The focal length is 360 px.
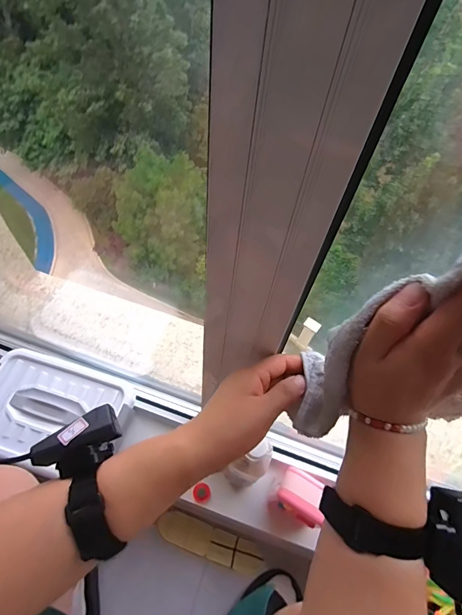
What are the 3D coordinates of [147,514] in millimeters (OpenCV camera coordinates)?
(-69, 172, 303)

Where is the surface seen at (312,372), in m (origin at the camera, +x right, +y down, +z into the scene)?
(0.078, 0.062, 0.346)

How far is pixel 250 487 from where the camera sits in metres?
0.682

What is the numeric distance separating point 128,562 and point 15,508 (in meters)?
0.590

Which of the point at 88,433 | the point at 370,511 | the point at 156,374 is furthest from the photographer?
the point at 156,374

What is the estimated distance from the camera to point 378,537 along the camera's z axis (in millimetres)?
263

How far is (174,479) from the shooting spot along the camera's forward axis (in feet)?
0.974

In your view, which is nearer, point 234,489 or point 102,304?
point 234,489

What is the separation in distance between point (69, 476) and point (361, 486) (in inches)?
9.07

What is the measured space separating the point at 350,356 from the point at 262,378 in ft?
0.295

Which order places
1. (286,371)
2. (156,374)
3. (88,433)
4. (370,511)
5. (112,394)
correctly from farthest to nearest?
(156,374) > (112,394) > (286,371) > (88,433) > (370,511)

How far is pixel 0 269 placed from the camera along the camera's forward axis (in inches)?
32.31

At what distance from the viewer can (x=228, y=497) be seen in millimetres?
674

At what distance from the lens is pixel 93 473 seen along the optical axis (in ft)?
0.963

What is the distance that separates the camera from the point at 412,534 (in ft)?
0.867

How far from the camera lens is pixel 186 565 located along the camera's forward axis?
0.751m

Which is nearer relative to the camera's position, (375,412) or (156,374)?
(375,412)

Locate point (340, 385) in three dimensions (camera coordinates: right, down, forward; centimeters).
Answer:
(8.6, 6.1, 28.6)

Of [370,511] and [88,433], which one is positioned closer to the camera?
[370,511]

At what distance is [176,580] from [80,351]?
1.670 ft

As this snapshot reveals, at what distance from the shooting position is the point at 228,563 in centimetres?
76.1

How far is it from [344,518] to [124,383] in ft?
1.501

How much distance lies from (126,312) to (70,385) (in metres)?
0.303
